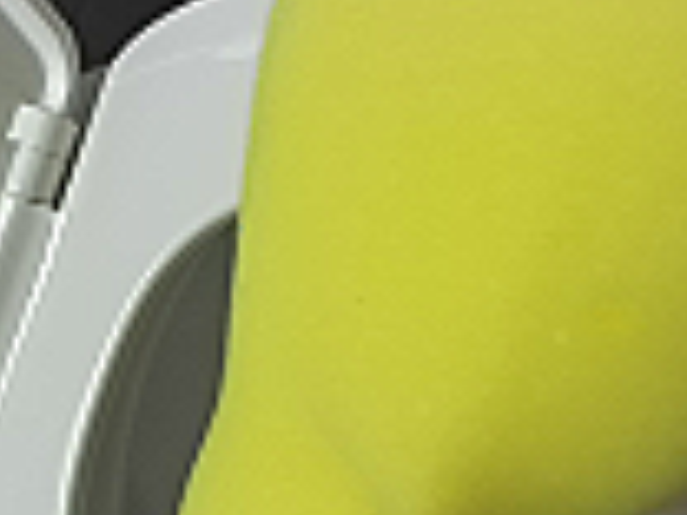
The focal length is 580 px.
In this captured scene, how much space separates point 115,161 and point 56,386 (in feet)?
0.33

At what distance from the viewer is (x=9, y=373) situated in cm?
26.6

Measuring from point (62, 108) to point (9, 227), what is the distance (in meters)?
0.06

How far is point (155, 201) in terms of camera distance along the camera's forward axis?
242 mm

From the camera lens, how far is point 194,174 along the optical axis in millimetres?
233

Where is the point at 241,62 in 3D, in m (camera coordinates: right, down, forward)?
(-0.039, -0.075, 0.226)

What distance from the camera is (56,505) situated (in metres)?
0.24

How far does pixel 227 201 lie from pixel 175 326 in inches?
2.73

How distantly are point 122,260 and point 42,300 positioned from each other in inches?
1.99

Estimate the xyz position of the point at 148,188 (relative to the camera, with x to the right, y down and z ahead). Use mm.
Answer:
(-81, -29, 246)

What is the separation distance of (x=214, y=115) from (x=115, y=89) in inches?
2.76

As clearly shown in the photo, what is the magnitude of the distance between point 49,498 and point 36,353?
0.206ft

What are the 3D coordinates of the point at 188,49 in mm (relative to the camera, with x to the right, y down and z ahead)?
(-65, -87, 247)

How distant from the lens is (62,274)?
0.26 meters

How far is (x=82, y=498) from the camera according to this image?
243 mm

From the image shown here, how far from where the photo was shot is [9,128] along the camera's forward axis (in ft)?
0.91

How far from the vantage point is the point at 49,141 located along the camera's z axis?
27.4 centimetres

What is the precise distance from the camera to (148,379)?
259 millimetres
